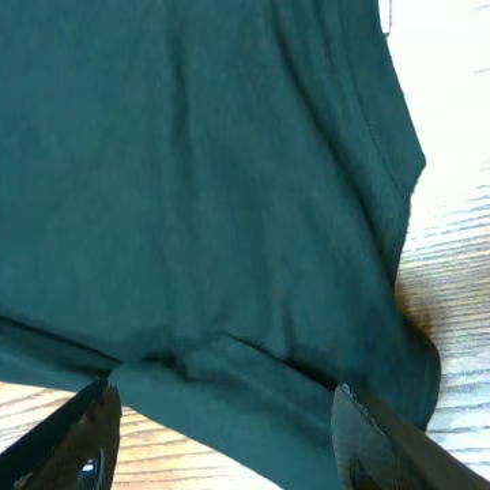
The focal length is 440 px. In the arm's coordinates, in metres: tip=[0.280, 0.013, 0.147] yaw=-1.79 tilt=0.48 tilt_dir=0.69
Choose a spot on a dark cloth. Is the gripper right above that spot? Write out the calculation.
Dark cloth: pixel (106, 176)
Where the gripper would land: (336, 273)
Offset right in the picture: about -0.149 m
Offset up in the picture: about 0.051 m
Picture right, in the arm's axes = (cos(yaw), sin(yaw)) = (cos(-1.79), sin(-1.79)) = (-0.217, -0.976)
Picture up, in the arm's axes = (-sin(yaw), cos(yaw)) = (0.976, -0.217)
Move = offset right * picture right + offset up * picture up = -0.149 * (-0.217, -0.976) + 0.051 * (0.976, -0.217) = (0.082, 0.134) m
Goal = tip + move = (0.280, 0.013) + (0.082, 0.134) = (0.362, 0.147) m
Distance to move = sqrt(0.082^2 + 0.134^2) = 0.157 m
Lined up (within 0.02 m)? 0.157 >= 0.02, so no
